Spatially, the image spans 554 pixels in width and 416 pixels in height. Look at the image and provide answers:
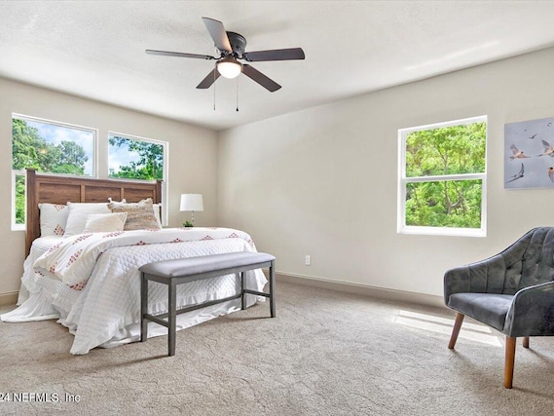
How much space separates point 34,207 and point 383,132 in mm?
3969

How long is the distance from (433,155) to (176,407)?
3.29m

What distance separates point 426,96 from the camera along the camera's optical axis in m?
3.50

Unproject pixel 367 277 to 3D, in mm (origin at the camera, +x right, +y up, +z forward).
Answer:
(1074, -818, 3927)

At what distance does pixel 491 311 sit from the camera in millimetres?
1930

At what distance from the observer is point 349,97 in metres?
4.10

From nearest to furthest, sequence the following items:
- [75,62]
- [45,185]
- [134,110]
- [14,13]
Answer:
[14,13] → [75,62] → [45,185] → [134,110]

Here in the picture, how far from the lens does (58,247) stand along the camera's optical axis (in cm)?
289

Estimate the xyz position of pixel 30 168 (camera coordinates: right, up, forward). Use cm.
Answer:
(-276, 45, 381)

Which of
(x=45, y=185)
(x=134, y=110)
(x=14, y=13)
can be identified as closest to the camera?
(x=14, y=13)

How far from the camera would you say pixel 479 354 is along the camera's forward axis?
2293mm

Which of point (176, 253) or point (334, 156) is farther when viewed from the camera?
point (334, 156)

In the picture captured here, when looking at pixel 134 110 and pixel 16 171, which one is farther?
pixel 134 110

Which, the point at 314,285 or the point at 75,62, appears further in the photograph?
the point at 314,285

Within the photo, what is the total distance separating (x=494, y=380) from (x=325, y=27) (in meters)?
2.63

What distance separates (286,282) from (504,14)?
12.1ft

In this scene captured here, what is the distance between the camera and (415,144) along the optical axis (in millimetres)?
3690

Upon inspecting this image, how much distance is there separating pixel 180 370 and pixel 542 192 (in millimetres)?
3169

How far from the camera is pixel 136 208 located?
12.9ft

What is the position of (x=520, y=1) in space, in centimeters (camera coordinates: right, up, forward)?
(161, 136, 217)

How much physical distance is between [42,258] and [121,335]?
3.52ft

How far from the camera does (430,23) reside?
245 cm

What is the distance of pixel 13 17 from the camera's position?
8.05ft
